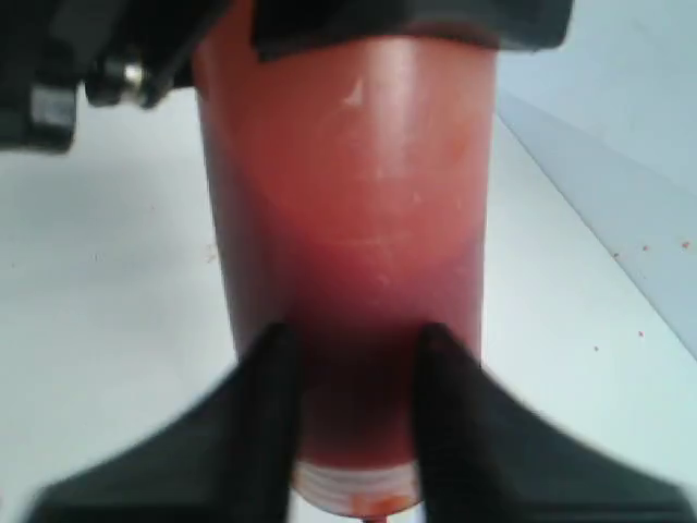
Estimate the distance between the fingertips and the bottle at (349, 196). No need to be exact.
2 in
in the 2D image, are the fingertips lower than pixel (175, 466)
no
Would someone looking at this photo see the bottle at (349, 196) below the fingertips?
no
